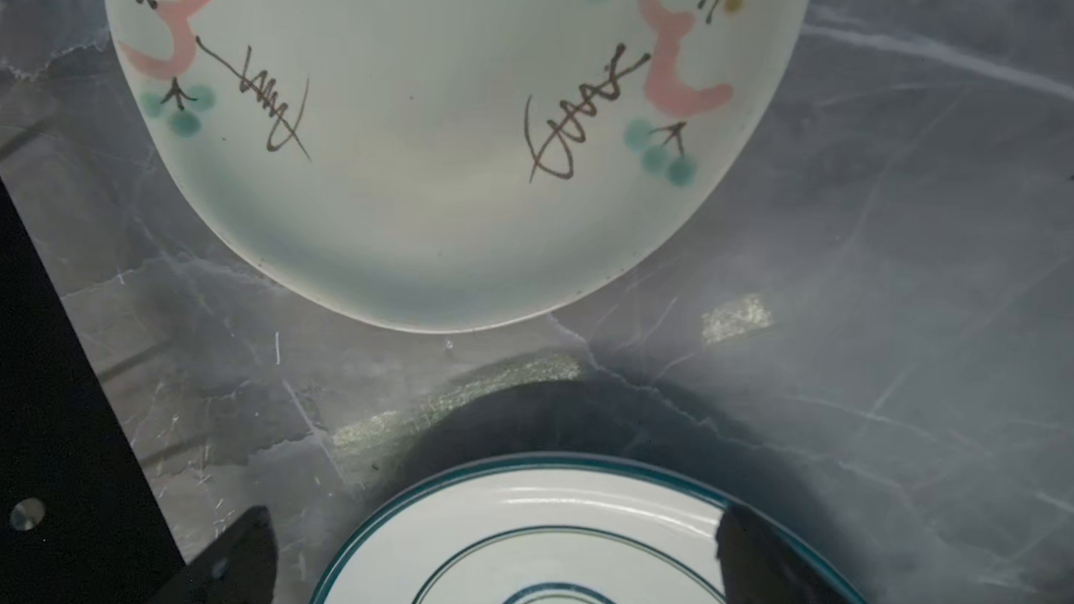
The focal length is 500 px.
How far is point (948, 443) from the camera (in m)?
0.143
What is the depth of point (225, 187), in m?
0.159
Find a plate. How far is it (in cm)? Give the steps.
Position in the image: (456, 34)
Endpoints: (126, 76), (780, 76)
Size in pixels = 780 - 126 = 654 px
True size ≈ 18.7 cm
Depth = focal length × true size / size in pixels = 500 × 18.7 / 654 = 14.3 cm
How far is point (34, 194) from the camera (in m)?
0.196
